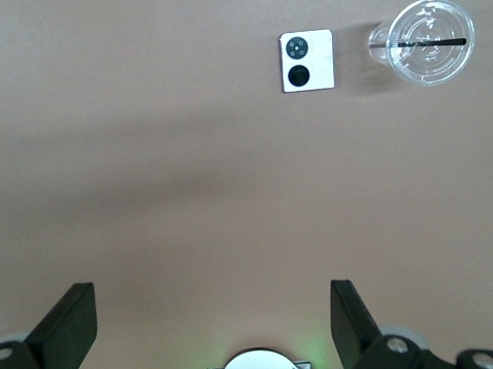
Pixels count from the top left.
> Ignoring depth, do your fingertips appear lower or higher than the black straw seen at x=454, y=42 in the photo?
lower
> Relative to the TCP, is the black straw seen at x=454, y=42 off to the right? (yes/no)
yes
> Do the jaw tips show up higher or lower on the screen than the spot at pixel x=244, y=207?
lower
